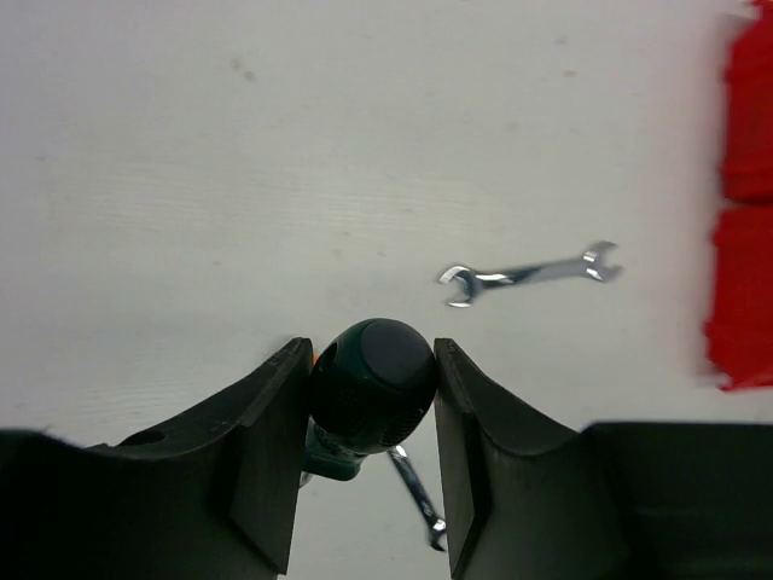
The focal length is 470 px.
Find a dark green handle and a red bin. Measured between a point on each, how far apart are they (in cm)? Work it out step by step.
Dark green handle: at (372, 384), depth ≈ 12.0 cm
Red bin: at (743, 278), depth ≈ 44.4 cm
Difference in the image plane ≈ 34.4 cm
Depth difference = 44.4 - 12.0 = 32.4 cm
Distance = √(difference in the image plane² + depth difference²) = √(34.4² + 32.4²) = 47.3 cm
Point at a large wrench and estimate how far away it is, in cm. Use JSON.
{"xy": [528, 272], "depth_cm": 41.4}
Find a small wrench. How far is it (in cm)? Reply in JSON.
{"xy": [417, 496], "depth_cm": 39.2}
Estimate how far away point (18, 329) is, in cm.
29.8
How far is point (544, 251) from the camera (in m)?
0.42
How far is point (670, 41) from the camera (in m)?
0.45
